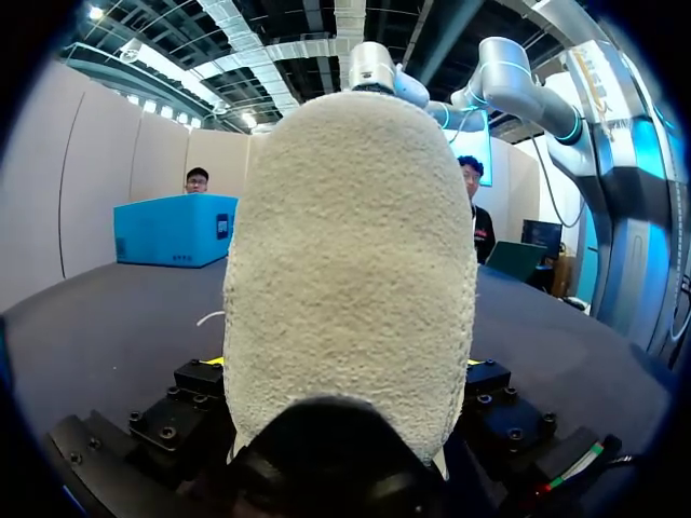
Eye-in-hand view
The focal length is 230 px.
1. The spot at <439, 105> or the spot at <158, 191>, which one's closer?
the spot at <439, 105>
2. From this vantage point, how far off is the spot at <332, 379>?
approx. 1.7in
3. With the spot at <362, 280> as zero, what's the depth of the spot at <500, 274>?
approx. 14.8in
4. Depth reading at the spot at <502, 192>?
approx. 78.0in
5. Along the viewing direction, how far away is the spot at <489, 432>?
approx. 1.5in
